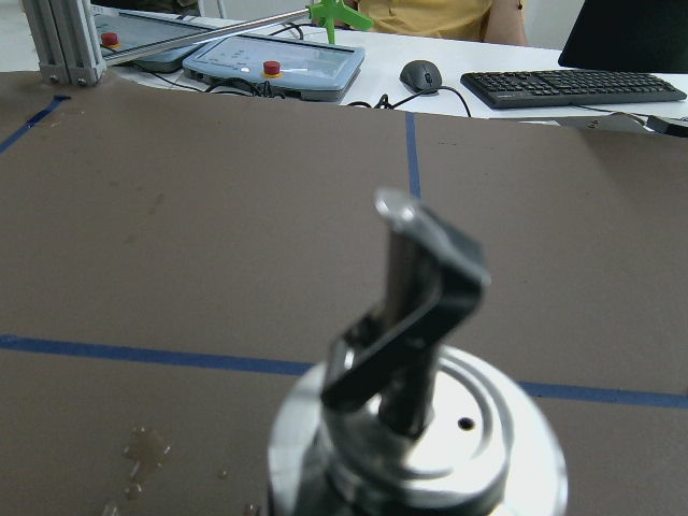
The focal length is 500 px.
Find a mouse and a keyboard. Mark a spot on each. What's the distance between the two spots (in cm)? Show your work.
Mouse: at (421, 75), depth ≈ 93.7 cm
Keyboard: at (502, 90), depth ≈ 92.8 cm
Gap in the image plane ≈ 15.2 cm
Depth gap = 93.7 - 92.8 = 0.9 cm
Straight-line distance = √(gap in the image plane² + depth gap²) = √(15.2² + 0.9²) = 15.2 cm
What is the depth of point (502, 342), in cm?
33.5
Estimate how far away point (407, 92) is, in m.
0.93
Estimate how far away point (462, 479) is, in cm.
15.1
